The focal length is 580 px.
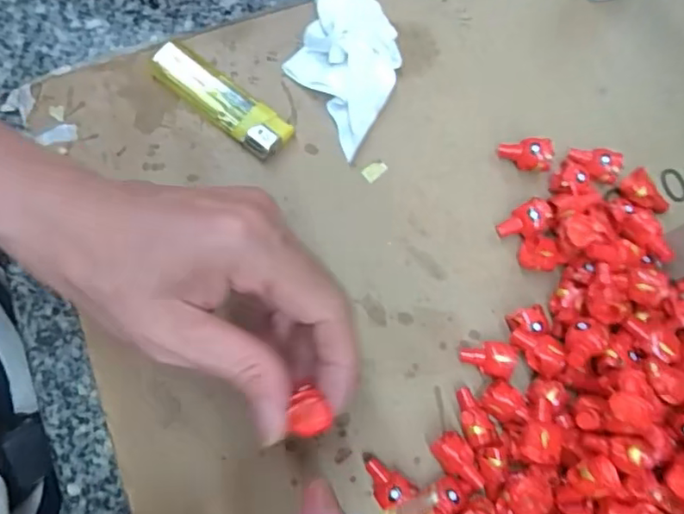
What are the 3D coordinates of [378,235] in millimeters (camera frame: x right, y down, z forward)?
(18, -10, 288)

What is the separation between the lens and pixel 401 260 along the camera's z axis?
0.29m

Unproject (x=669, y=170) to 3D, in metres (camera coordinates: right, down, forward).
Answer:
(0.171, -0.045, 0.302)

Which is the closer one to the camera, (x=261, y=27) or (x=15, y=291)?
(x=15, y=291)

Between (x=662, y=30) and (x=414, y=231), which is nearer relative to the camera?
(x=414, y=231)

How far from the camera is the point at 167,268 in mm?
186

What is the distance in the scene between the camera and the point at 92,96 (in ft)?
0.98

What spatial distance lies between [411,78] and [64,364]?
22.5 centimetres

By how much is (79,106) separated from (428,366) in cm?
22.0

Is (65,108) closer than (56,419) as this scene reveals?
No

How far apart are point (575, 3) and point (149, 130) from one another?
24.5 centimetres

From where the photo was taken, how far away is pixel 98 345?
26.7 cm

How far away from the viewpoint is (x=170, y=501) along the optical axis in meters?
0.26

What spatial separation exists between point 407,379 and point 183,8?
0.23 meters

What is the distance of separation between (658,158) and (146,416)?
28.6cm

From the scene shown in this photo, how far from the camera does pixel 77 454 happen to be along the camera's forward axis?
0.870ft

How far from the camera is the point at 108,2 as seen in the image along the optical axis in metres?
0.32

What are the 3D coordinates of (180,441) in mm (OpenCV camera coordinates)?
(-74, 84, 265)

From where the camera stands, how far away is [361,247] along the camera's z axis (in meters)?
0.28

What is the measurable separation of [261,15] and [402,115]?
0.315ft

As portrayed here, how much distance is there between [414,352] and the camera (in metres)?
0.28
